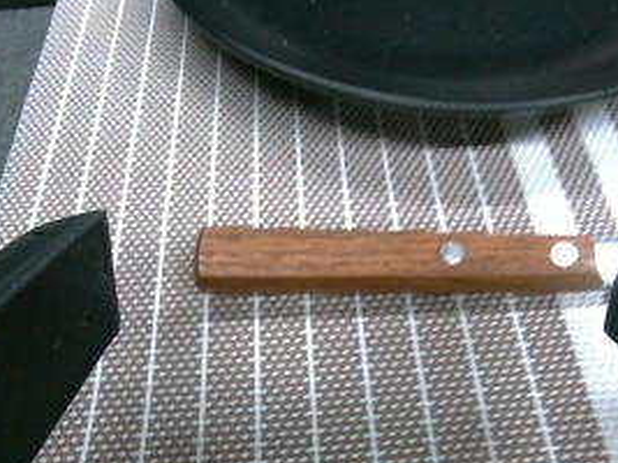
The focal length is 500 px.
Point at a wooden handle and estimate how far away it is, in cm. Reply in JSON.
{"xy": [276, 260], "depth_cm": 12.1}
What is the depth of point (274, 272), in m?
0.120
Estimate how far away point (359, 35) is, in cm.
16.6
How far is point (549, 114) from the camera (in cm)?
15.6
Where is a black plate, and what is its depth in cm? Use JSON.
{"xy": [431, 24], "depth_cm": 17.0}
